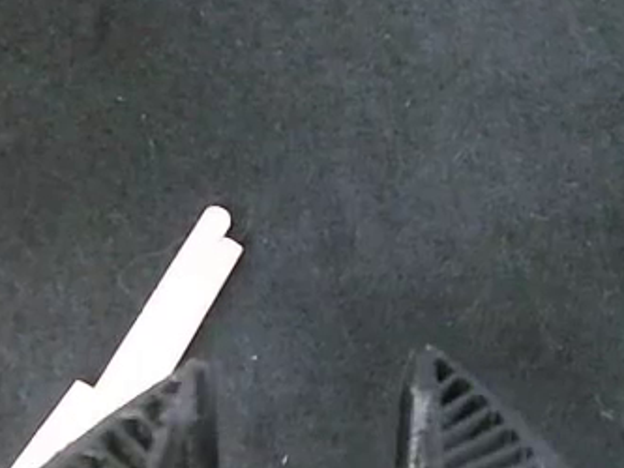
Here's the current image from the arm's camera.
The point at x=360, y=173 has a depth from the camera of 17.3 centimetres.
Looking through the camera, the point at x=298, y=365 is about 16.4 centimetres away.
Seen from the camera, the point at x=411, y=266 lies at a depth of 16.8 centimetres.
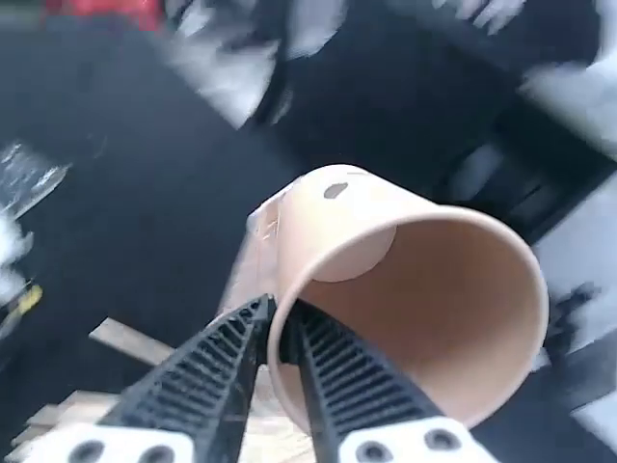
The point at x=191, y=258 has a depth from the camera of 44.4 centimetres.
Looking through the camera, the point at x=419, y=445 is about 7.5 centimetres away.
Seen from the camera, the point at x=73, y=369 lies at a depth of 34.3 centimetres.
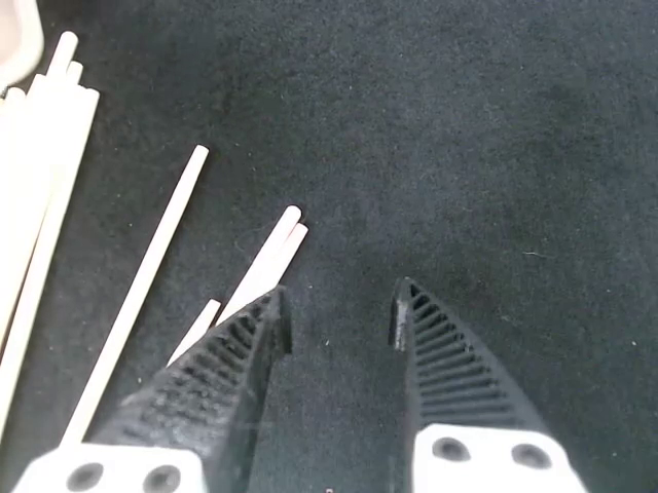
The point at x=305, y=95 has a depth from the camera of 17.9 centimetres.
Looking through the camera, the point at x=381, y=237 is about 16.7 centimetres away.
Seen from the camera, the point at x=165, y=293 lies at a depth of 16.5 centimetres.
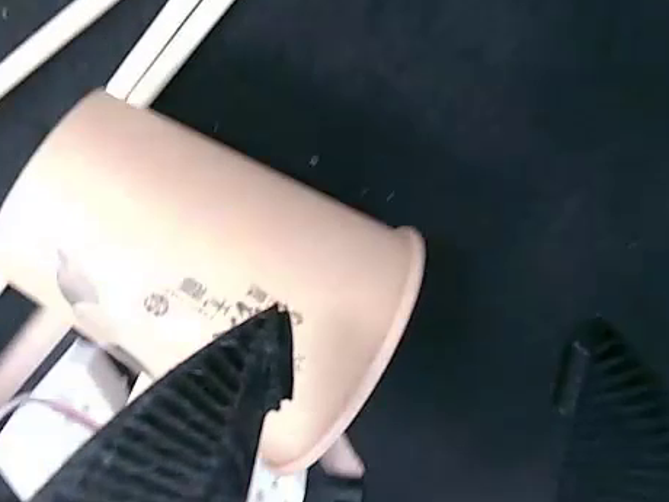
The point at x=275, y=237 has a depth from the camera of 15.2 centimetres.
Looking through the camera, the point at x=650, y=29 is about 16.3 centimetres away.
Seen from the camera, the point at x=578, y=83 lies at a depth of 17.1 centimetres.
